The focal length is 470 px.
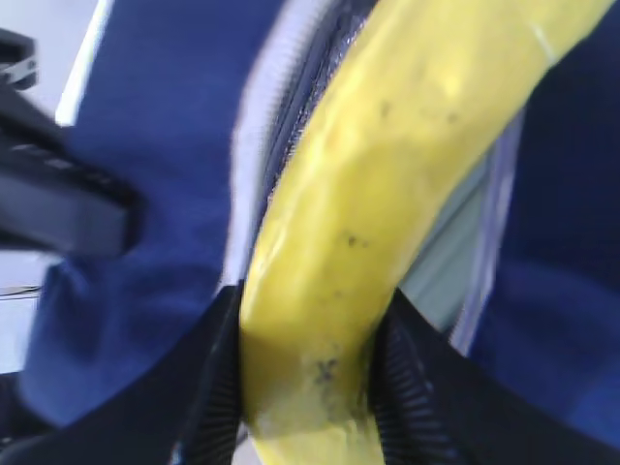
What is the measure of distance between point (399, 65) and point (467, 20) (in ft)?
0.042

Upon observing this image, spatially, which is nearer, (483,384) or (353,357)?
(483,384)

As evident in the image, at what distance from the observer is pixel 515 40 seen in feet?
0.266

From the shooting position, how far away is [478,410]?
0.068 meters

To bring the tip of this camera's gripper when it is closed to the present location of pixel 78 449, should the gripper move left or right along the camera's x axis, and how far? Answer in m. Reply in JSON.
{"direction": "left", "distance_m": 0.027}

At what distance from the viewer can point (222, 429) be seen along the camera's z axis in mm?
86

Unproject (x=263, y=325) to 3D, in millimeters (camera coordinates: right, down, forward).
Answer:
(-10, 22, 95)

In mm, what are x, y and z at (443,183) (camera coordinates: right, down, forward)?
(25, -6, 89)

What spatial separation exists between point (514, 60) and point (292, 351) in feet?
0.223

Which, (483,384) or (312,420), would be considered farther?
(312,420)

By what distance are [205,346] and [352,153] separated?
44mm

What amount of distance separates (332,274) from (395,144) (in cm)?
2.7

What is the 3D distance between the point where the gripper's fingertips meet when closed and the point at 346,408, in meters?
0.026

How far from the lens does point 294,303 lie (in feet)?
0.303

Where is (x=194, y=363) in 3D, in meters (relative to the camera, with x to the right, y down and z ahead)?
(-0.020, 0.025, 0.081)

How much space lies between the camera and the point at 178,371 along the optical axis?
7.9cm

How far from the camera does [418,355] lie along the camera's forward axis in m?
0.084

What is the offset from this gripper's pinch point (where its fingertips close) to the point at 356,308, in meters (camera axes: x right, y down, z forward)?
(0.010, -0.007, -0.025)

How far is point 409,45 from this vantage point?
0.265 feet

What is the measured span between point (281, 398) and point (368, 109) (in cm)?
6.1

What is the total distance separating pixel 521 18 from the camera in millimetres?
80

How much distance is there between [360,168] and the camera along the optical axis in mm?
86

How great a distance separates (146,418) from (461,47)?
75 millimetres
